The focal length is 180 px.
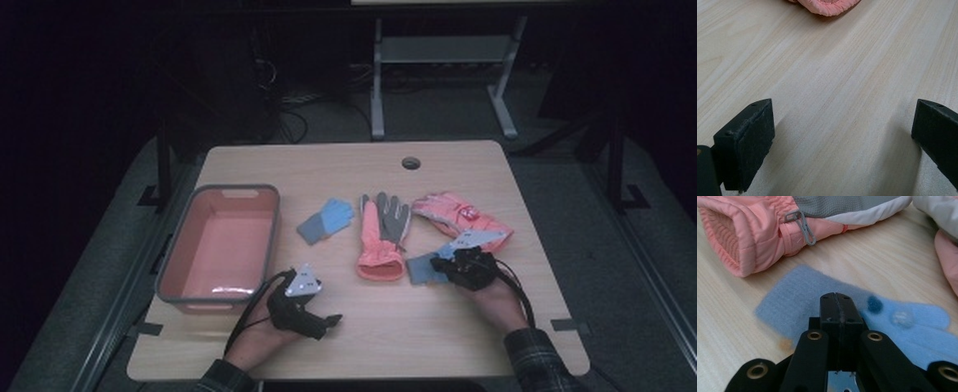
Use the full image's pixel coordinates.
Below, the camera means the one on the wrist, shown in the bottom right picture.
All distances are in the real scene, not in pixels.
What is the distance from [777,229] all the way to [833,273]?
0.187 ft

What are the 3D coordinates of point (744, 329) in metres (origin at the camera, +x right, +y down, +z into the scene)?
(-0.060, 0.026, 0.125)

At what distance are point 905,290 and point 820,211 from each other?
0.304ft

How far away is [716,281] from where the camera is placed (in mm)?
145

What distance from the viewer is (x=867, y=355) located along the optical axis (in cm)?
6.2

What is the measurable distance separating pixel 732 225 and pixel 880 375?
124mm

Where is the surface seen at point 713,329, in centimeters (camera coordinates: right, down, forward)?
(-8.3, 2.6, 12.4)

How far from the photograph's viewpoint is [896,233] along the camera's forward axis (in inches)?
7.02

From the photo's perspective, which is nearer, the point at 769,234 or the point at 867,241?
the point at 769,234

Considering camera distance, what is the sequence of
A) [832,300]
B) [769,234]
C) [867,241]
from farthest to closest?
1. [867,241]
2. [769,234]
3. [832,300]

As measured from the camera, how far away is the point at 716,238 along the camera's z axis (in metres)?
0.148

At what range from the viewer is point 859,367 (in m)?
0.073

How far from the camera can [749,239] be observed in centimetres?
10.7

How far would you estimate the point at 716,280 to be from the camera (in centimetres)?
14.5

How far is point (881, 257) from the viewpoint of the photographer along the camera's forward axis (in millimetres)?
162

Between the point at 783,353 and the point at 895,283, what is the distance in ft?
0.337

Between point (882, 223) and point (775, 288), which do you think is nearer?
point (775, 288)
